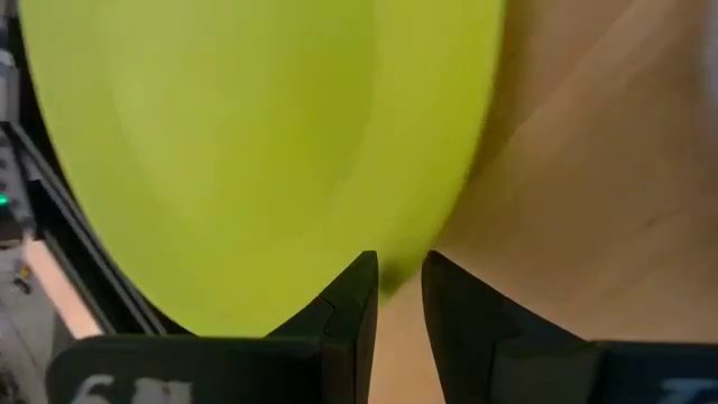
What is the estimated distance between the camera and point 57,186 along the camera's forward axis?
22.8 centimetres

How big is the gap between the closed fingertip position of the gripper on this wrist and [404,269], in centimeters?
0.5

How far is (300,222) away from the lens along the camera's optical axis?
0.484 feet

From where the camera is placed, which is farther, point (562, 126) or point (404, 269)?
point (404, 269)

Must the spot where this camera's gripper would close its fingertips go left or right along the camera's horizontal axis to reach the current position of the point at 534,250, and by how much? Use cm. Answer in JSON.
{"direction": "right", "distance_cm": 3.9}

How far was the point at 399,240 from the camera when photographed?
0.379 ft

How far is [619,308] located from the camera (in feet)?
0.309

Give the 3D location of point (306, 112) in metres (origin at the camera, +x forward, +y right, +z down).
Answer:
(0.134, -0.020, -0.034)

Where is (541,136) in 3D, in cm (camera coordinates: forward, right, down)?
(9.6, 4.7, -1.8)

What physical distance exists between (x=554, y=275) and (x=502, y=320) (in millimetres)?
46

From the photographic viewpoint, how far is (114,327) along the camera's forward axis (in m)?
0.214

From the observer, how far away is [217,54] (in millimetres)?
151

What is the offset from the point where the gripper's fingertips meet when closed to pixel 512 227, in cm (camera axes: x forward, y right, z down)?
(-0.5, 3.3, -1.3)

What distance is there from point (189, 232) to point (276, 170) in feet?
0.231

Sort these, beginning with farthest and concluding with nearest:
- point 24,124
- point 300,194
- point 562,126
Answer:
point 24,124 > point 300,194 > point 562,126

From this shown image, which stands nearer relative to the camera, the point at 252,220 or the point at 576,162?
the point at 576,162

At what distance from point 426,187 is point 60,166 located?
244mm

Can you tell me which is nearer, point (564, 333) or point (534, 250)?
point (564, 333)

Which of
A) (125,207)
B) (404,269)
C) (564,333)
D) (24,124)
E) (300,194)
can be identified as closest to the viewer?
(564,333)

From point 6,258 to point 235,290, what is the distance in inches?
130.37

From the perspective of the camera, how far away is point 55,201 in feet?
0.767

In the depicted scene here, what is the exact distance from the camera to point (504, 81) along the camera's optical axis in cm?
9.8

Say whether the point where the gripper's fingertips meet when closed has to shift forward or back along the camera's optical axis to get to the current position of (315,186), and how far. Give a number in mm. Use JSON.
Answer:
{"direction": "forward", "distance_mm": 30}

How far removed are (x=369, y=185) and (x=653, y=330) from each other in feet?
0.288

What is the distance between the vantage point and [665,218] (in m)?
0.085

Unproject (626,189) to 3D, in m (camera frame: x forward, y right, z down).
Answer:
(0.088, 0.065, -0.004)
